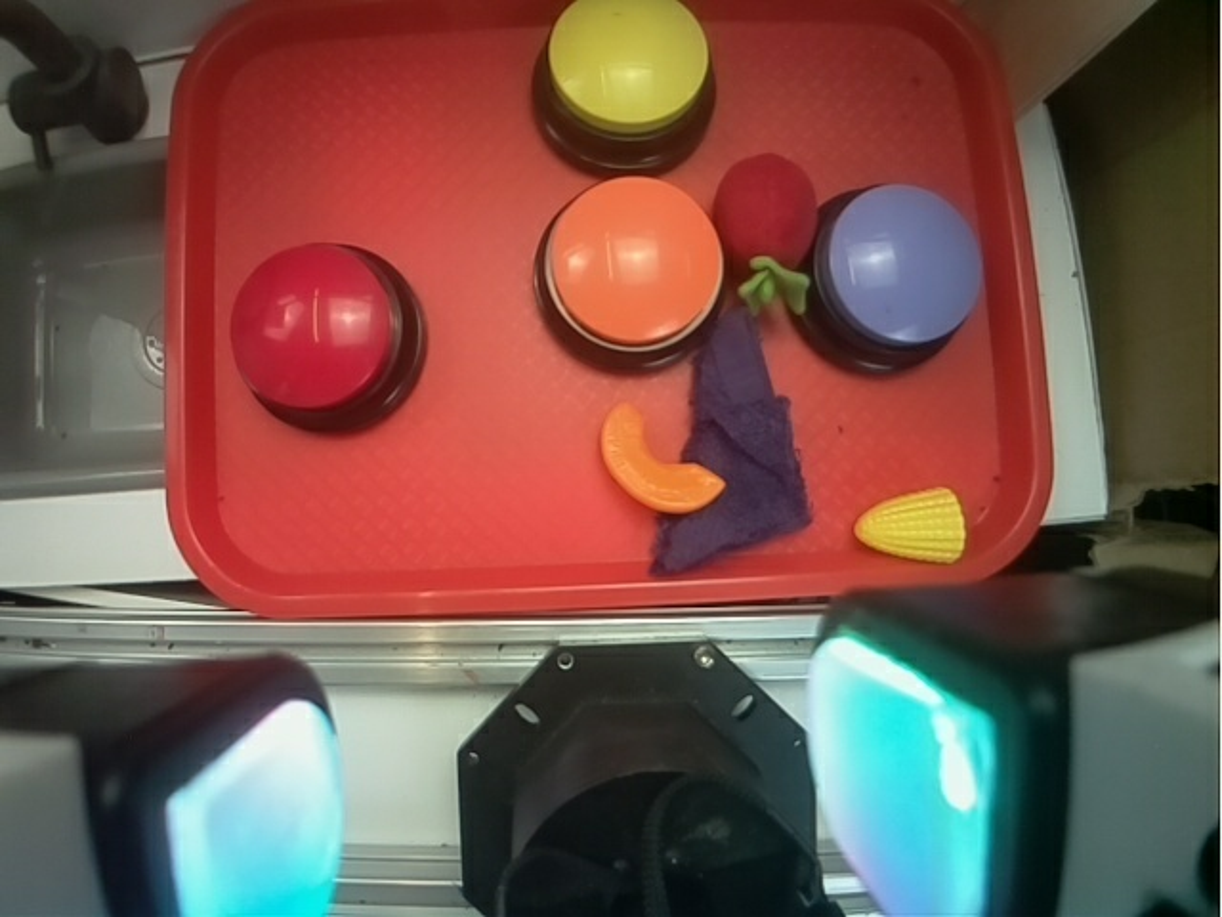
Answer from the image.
Input: open gripper how much for the orange button near 631,262? (in mm) Leave out the unit.
Output: 76
Input: depth from camera for the red tray near 440,497
(in mm) Leave out the unit.
Output: 293
Input: Estimate how far from the lens the purple cloth near 739,444 is. (in mm) Leave out the unit.
Output: 275
Input: So how far is the small glossy orange crescent wedge near 657,467 from the red tray near 440,497? (in mm) Leave out the unit.
Output: 101
